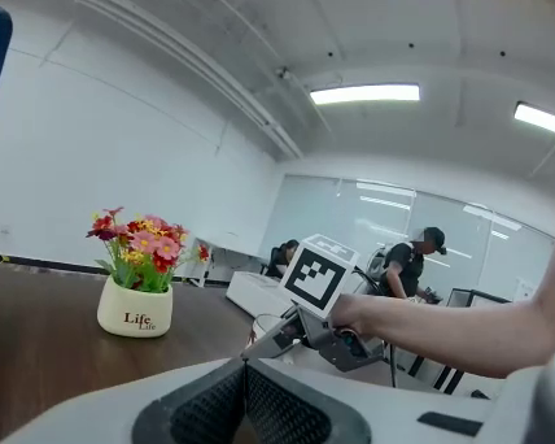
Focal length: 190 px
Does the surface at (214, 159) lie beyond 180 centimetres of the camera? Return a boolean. true
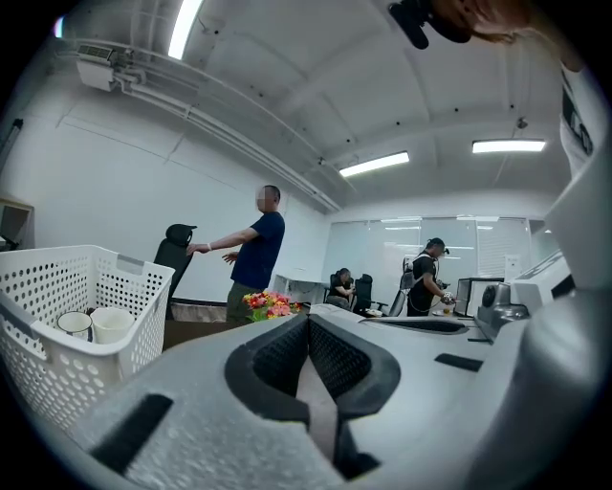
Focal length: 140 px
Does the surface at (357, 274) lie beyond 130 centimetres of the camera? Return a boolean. true
